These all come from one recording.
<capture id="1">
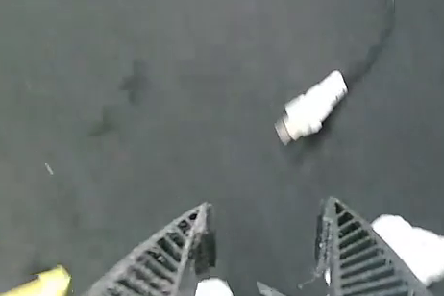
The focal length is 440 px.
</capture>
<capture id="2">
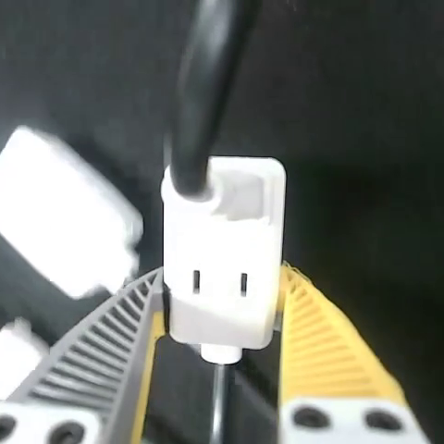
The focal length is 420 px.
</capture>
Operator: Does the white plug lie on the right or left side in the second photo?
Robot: left
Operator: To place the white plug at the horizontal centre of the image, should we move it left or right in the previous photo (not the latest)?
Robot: left
